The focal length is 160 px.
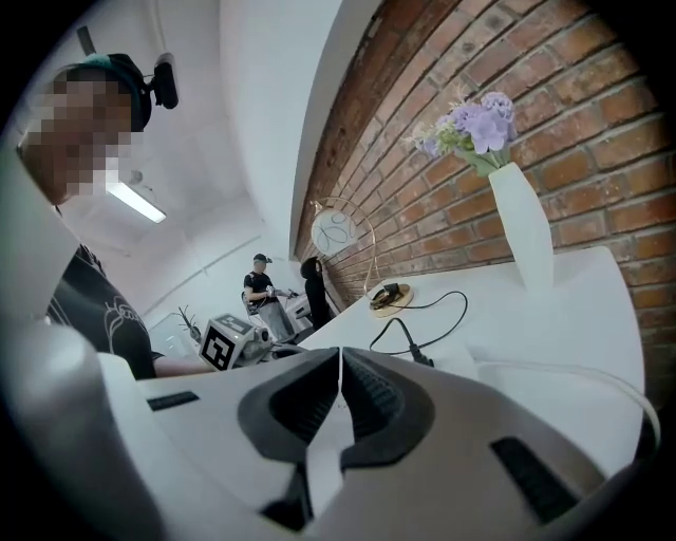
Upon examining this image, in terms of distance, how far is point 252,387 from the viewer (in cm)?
4.9

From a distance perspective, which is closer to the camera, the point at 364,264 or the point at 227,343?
the point at 227,343

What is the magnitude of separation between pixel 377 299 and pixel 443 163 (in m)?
0.43

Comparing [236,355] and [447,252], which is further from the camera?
[447,252]

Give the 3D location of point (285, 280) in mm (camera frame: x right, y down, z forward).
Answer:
(-958, 181, 2751)

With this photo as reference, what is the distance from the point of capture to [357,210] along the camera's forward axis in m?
0.71

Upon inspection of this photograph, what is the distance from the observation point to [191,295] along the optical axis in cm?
224.5

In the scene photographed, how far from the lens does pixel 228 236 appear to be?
2.54 m

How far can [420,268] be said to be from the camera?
56.9 cm

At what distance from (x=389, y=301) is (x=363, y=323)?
0.11 meters

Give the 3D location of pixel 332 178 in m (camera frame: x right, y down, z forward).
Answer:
(-0.036, -0.454, 0.719)

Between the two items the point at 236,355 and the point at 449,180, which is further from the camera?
the point at 449,180

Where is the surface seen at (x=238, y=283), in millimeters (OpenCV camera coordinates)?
(-1780, 234, 2525)

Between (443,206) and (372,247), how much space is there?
0.42m

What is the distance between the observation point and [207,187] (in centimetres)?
199.4

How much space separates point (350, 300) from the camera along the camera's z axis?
60.30 inches

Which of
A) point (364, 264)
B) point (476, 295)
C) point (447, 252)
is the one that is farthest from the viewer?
point (364, 264)

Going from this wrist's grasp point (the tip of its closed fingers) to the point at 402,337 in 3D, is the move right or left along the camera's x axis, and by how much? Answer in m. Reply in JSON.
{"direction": "right", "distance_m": 0.145}

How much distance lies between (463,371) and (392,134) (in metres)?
0.57

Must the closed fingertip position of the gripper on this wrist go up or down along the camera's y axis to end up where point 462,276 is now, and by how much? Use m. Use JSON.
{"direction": "up", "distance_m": 0.036}

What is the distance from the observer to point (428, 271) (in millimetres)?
541

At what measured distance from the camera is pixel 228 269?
2500 mm

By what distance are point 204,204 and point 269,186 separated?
2194mm

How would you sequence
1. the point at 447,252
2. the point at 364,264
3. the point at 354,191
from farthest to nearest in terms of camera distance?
the point at 364,264 > the point at 354,191 > the point at 447,252

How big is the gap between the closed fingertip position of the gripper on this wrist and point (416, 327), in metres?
0.29

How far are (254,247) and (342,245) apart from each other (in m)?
2.75

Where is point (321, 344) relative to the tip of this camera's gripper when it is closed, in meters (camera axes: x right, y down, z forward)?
(-0.054, 0.200, 0.404)
